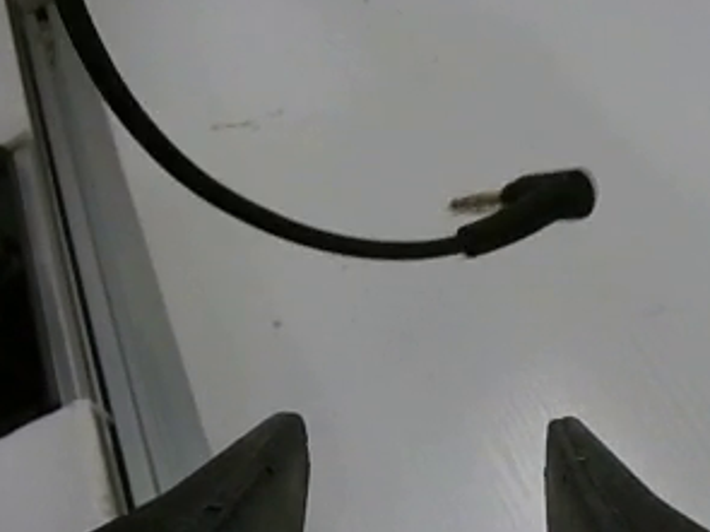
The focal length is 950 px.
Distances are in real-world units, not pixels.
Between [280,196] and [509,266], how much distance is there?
0.129 m

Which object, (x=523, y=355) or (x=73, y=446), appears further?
(x=73, y=446)

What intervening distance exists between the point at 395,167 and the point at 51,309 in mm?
177

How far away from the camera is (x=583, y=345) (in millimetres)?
360

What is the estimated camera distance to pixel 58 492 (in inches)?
15.60

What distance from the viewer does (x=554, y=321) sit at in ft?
1.219

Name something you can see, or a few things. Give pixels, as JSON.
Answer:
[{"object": "plug", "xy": [533, 205]}]

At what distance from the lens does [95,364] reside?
44.7 centimetres

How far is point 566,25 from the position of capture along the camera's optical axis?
0.475 metres

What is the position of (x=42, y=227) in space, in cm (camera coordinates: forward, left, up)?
(50.4, 15.9, 1.9)

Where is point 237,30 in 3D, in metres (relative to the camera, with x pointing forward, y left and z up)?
(0.568, 0.067, 0.137)

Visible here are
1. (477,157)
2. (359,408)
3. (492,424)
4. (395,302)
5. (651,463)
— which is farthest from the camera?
(477,157)

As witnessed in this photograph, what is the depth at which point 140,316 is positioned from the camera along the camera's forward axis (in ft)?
1.490

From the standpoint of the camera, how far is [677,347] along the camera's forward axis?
34.5cm

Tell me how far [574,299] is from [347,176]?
0.138m

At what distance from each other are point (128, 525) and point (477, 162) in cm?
35.6

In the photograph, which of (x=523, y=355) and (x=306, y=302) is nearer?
(x=523, y=355)

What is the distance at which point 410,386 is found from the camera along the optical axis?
0.377 m
